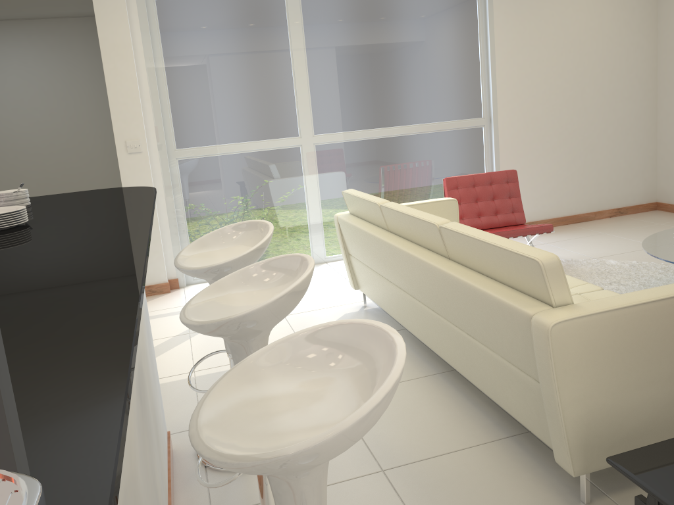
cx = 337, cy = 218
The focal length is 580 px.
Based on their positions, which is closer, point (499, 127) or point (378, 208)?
point (378, 208)

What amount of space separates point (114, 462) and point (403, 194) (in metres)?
5.61

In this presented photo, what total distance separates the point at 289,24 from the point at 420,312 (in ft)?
11.1

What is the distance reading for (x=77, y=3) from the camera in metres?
7.69

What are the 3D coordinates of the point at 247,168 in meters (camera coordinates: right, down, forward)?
(-0.85, -0.47, 5.51)

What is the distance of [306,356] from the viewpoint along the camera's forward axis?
53.0 inches

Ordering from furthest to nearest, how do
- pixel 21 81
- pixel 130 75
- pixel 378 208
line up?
pixel 21 81 > pixel 130 75 > pixel 378 208

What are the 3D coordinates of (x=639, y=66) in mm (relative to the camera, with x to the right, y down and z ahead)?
(3372, -1690, 6497)

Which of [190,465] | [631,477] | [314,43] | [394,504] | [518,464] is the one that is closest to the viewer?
[631,477]

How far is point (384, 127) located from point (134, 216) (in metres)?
4.26

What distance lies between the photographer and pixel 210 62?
5.27 m

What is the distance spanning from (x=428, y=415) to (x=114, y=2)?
4109mm

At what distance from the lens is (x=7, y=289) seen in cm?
105

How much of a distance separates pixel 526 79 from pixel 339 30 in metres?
2.08

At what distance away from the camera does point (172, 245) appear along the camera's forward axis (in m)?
5.35

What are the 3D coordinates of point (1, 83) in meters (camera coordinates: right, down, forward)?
(-4.82, -1.94, 8.37)

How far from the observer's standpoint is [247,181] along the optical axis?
552cm

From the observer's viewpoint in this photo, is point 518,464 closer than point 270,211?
Yes

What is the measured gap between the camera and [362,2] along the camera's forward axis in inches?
220

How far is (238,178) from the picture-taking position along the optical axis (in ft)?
18.0

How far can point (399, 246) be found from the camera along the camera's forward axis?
311 centimetres

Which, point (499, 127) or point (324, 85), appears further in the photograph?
point (499, 127)

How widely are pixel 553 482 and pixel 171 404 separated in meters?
1.96
